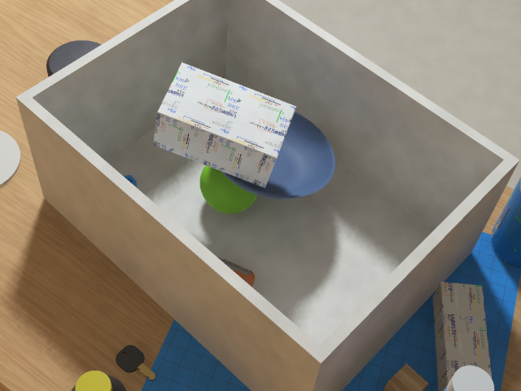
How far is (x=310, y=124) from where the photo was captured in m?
0.903

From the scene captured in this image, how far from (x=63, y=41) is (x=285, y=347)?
1.972 ft

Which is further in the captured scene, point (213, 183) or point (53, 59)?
point (53, 59)

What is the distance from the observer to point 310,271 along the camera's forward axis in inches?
34.39

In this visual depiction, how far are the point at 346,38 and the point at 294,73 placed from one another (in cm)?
137.6

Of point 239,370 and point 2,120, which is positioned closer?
point 239,370

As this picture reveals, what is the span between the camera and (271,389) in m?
0.747

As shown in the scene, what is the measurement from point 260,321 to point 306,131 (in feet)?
0.996

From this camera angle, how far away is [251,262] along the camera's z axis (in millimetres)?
876

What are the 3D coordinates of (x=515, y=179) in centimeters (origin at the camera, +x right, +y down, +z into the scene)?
(64.5, -4.0, 198.4)

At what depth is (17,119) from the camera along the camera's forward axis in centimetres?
98.2

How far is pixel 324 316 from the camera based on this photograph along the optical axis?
33.13 inches

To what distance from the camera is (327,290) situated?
0.861 m

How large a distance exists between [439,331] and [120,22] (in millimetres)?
608

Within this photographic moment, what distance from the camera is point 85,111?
0.857 m

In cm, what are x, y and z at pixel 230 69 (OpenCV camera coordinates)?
(-3.9, -16.3, 102.0)

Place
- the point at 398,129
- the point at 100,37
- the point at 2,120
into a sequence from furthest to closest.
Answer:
the point at 100,37, the point at 2,120, the point at 398,129

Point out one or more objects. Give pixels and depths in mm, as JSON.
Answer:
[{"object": "box", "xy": [222, 125], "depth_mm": 764}]
